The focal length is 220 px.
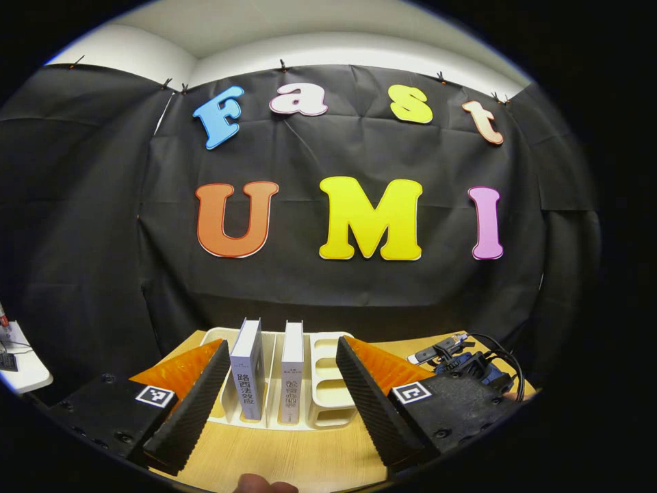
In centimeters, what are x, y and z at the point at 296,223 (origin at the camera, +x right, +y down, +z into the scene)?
(-10.1, -8.4, 69.9)

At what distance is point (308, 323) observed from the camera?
71.5cm

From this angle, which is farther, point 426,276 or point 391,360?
point 426,276

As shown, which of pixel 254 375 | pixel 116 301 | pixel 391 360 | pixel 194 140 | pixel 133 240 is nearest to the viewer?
pixel 391 360

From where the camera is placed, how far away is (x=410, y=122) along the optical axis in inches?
28.80

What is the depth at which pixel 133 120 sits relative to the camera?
0.526 m

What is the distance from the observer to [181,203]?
2.193 ft

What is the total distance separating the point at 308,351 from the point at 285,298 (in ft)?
0.944

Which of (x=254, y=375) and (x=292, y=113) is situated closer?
(x=254, y=375)

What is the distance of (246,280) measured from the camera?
0.697m

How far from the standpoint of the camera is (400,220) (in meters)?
0.701

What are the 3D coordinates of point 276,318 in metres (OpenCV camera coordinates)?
(-0.174, 0.283, 0.709)

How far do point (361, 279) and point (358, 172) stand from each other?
405 mm

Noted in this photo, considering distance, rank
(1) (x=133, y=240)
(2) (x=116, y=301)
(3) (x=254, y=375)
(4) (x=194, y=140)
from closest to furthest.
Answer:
(3) (x=254, y=375) → (2) (x=116, y=301) → (1) (x=133, y=240) → (4) (x=194, y=140)

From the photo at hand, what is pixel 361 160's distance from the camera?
71.8cm

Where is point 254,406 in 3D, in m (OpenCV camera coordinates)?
(-0.112, 0.324, 0.274)

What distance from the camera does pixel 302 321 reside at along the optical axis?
2.340ft

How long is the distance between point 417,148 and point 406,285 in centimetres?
57.1

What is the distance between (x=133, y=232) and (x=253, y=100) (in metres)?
0.836

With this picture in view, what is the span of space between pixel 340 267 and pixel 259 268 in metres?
0.268

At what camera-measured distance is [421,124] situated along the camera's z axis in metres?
0.726

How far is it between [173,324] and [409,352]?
932 millimetres

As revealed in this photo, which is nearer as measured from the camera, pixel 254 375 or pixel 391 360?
pixel 391 360
